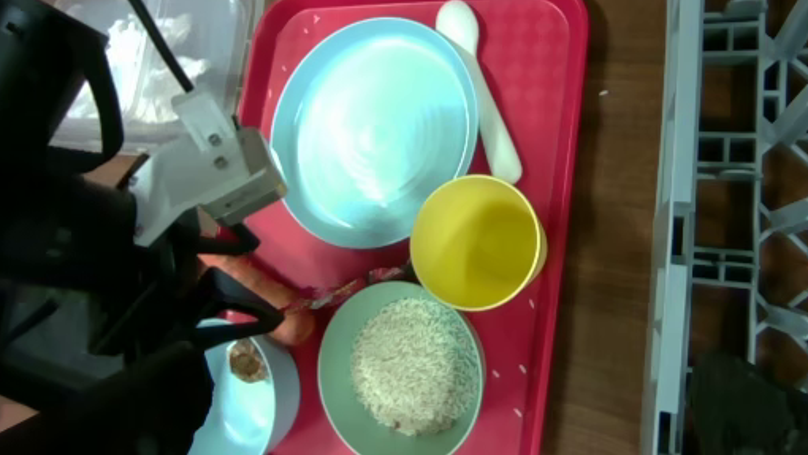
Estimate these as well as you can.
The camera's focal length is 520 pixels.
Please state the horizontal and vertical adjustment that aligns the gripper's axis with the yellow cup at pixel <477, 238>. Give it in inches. Right: 0.8 inches and down: 4.6 inches
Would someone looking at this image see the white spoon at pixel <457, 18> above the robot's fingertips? Yes
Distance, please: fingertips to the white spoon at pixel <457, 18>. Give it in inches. 13.6 inches
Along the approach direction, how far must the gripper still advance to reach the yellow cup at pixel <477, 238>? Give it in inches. 9.5 inches
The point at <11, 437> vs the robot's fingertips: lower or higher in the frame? Lower
